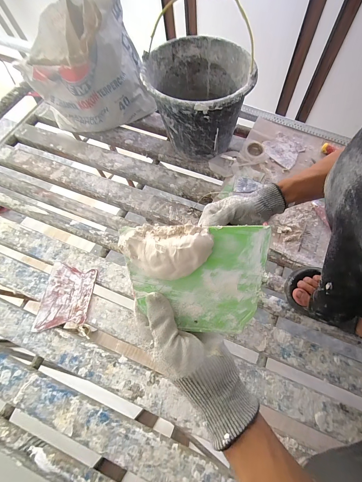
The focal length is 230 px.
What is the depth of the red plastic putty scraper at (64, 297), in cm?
56.5
